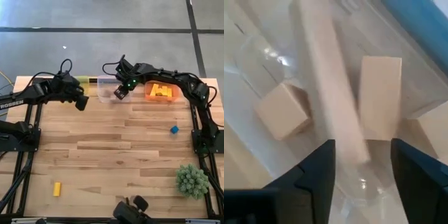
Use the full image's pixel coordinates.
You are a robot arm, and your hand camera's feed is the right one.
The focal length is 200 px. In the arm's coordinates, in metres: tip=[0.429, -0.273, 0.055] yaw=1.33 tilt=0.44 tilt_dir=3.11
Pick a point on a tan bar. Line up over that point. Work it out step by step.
Tan bar: pixel (330, 93)
Going straight down, the gripper lands at: (365, 142)
Error right in the image: about -0.025 m
Error up in the image: about 0.035 m
Image right, in the arm's axes = (cos(yaw), sin(yaw)) = (cos(1.33), sin(1.33)) = (0.238, 0.971)
Image up, in the arm's axes = (-sin(yaw), cos(yaw)) = (-0.971, 0.238)
Move = error right * image right + error up * image up = -0.025 * (0.238, 0.971) + 0.035 * (-0.971, 0.238) = (-0.040, -0.016) m
New position = tip + move = (0.429, -0.273) + (-0.040, -0.016) = (0.389, -0.289) m
Distance to move = sqrt((-0.040)^2 + (-0.016)^2) = 0.043 m
Lined up before the move (within 0.02 m)? 0.043 >= 0.02, so no
